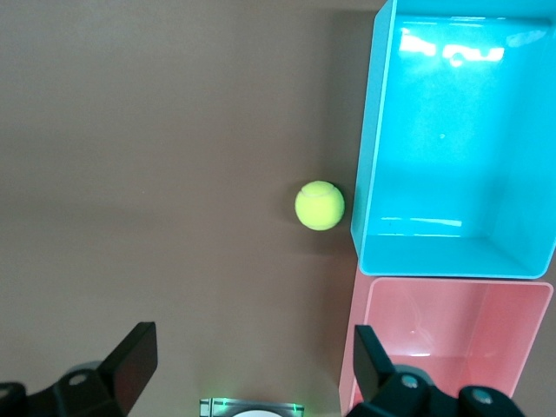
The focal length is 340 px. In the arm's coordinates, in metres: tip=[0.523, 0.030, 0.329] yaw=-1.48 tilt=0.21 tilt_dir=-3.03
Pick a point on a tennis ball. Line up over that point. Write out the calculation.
Tennis ball: at (319, 201)
Where the gripper would land: (268, 178)
Error right in the image ≈ 0.067 m
Error up in the image ≈ -0.023 m
Image right, in the arm's axes = (cos(yaw), sin(yaw)) = (cos(-1.48), sin(-1.48)) = (0.091, -0.996)
Image up, in the arm's axes = (-sin(yaw), cos(yaw)) = (0.996, 0.091)
Move = error right × image right + error up × image up = 0.067 × (0.091, -0.996) + (-0.023) × (0.996, 0.091) = (-0.017, -0.069) m
New position = tip + move = (0.523, 0.030) + (-0.017, -0.069) = (0.506, -0.039) m
Distance to move = √((-0.017)² + (-0.069)²) = 0.071 m
Lined up before the move (within 0.02 m)? 0.071 ≥ 0.02, so no
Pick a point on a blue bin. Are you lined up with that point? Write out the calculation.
Blue bin: at (456, 186)
Where the gripper would land: (268, 178)
Error right in the image ≈ 0.272 m
Error up in the image ≈ -0.016 m
Image right, in the arm's axes = (cos(yaw), sin(yaw)) = (cos(-1.48), sin(-1.48)) = (0.091, -0.996)
Image up, in the arm's axes = (-sin(yaw), cos(yaw)) = (0.996, 0.091)
Move = error right × image right + error up × image up = 0.272 × (0.091, -0.996) + (-0.016) × (0.996, 0.091) = (0.009, -0.272) m
New position = tip + move = (0.523, 0.030) + (0.009, -0.272) = (0.532, -0.242) m
Distance to move = √(0.009² + (-0.272)²) = 0.272 m
Lined up (within 0.02 m)? 0.272 ≥ 0.02, so no
